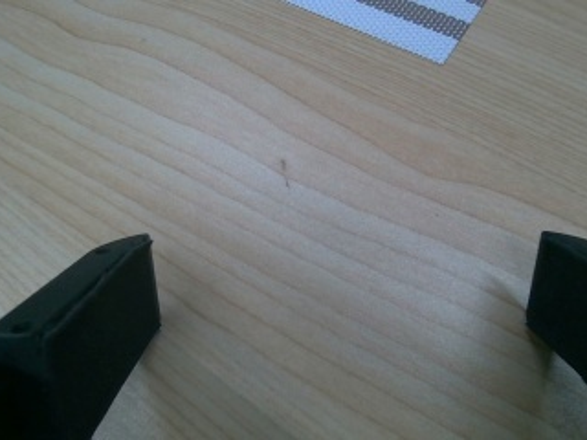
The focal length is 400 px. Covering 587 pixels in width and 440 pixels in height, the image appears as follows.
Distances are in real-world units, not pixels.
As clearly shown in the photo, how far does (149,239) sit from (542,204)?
0.103 m

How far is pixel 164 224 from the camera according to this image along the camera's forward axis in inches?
4.37

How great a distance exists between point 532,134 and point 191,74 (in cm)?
11.2

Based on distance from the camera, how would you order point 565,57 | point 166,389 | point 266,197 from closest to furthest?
point 166,389 < point 266,197 < point 565,57

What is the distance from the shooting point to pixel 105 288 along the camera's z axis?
0.215 ft

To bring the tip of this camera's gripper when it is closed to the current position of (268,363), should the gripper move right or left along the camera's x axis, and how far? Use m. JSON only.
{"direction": "left", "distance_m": 0.019}

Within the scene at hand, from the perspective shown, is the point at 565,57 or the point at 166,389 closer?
the point at 166,389

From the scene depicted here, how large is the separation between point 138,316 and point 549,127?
5.02 inches

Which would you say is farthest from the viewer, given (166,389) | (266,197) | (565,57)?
(565,57)

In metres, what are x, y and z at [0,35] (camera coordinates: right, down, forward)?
(-0.107, -0.067, 0.148)

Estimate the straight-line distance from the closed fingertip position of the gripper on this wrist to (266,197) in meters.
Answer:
0.024

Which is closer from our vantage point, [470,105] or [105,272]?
[105,272]

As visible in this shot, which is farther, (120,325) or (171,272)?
(171,272)

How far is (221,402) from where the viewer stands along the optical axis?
3.56 inches

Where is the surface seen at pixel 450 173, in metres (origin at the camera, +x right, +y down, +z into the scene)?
(0.046, -0.014, 0.115)

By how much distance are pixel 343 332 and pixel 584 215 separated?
7.5 centimetres

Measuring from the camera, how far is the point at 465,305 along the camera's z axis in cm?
9.8

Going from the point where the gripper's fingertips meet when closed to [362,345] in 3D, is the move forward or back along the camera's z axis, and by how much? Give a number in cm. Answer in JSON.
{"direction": "back", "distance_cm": 1.7}

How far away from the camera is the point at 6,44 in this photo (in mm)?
146

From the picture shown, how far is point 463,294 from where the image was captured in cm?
9.9

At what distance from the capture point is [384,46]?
0.459 ft

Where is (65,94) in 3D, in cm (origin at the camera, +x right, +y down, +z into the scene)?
(-7.6, -4.2, 13.4)

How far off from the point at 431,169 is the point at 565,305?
0.054m

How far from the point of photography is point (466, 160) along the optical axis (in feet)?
0.384

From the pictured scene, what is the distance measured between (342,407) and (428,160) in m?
0.073

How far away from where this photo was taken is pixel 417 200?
11.2cm

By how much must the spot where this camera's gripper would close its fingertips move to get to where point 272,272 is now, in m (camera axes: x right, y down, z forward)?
(-0.018, 0.007, -0.008)
